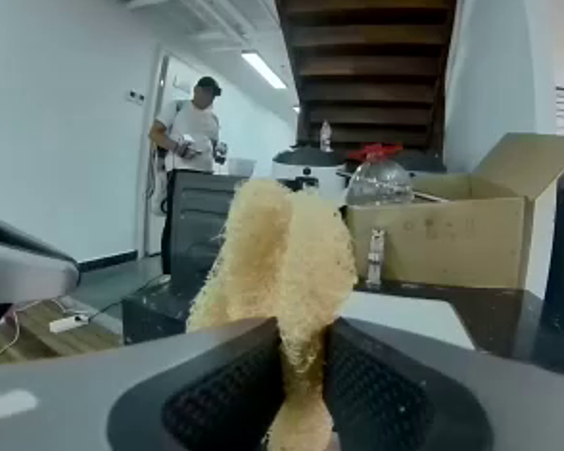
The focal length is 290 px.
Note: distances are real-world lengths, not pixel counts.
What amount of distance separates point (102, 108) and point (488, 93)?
2.74 m

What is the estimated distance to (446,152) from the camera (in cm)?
218.4

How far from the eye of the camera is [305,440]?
11.2 cm

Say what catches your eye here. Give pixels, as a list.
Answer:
- sponge (273, 263)

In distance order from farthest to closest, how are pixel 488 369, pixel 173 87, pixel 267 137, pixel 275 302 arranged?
pixel 267 137 → pixel 173 87 → pixel 275 302 → pixel 488 369

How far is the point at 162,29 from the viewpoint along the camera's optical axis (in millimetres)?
2359

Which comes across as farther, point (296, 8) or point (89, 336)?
point (296, 8)

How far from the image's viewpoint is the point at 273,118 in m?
4.25

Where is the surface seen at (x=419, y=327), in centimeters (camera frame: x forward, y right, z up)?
(61.0, 30.3, -23.7)

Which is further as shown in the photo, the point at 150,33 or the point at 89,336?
the point at 150,33

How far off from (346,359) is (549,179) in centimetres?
92.3

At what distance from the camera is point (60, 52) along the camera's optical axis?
1.62m

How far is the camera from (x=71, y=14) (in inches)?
62.24

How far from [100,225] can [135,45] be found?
1611mm

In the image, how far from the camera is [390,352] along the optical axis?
79mm

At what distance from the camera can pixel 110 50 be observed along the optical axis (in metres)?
1.98

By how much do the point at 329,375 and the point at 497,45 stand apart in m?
1.67

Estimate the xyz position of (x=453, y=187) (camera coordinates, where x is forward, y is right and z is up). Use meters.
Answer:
(1.154, 0.760, 0.153)
